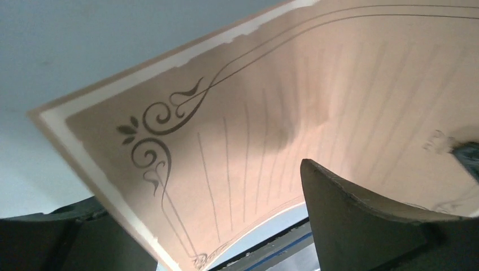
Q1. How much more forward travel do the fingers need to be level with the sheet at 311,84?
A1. I'd say 3.8 cm.

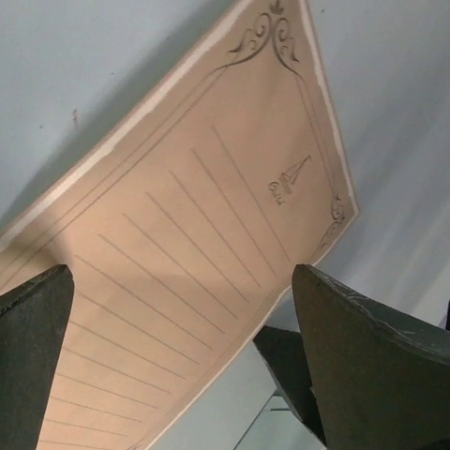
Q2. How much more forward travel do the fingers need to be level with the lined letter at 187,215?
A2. I'd say 3.8 cm.

